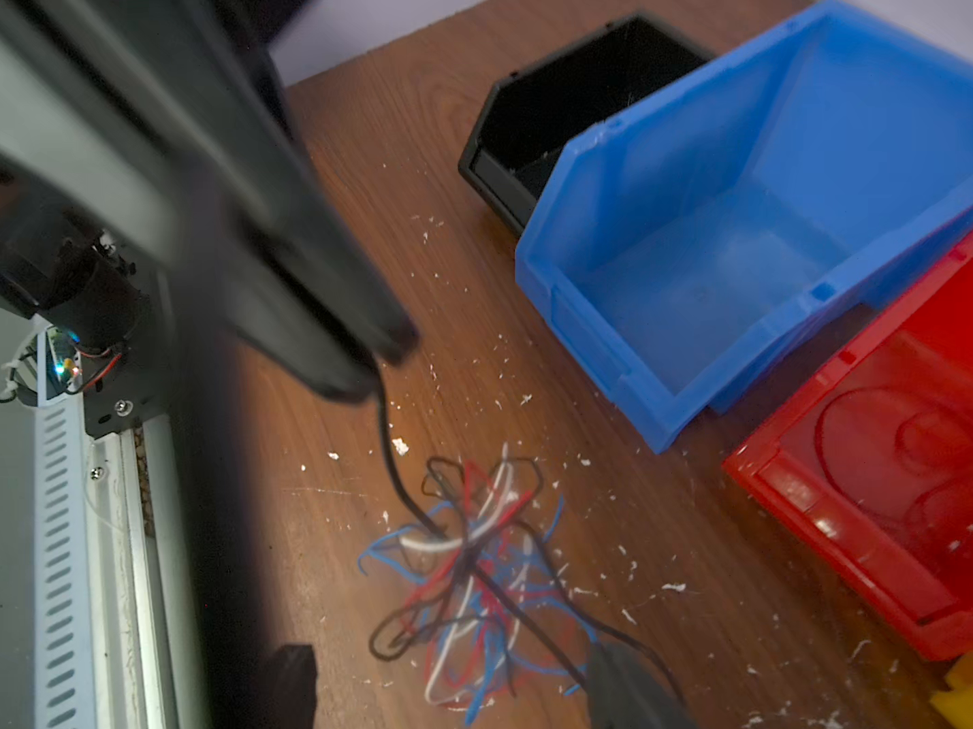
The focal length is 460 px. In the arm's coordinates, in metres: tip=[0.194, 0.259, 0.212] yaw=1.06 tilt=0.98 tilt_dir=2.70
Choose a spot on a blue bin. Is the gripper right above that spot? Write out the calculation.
Blue bin: at (762, 201)
Spot straight below the gripper: (466, 683)
Gap right in the image ≈ 0.246 m
Gap up in the image ≈ 0.316 m
Image right, in the arm's axes = (cos(yaw), sin(yaw)) = (cos(1.06), sin(1.06)) = (0.489, 0.872)
Image up, in the arm's axes = (-sin(yaw), cos(yaw)) = (-0.872, 0.489)
Move = gap right × image right + gap up × image up = 0.246 × (0.489, 0.872) + 0.316 × (-0.872, 0.489) = (-0.155, 0.369) m
Target = tip + move = (0.194, 0.259) + (-0.155, 0.369) = (0.039, 0.628) m
Distance to move = √((-0.155)² + 0.369²) = 0.400 m
Lined up (within 0.02 m)? 0.400 ≥ 0.02, so no
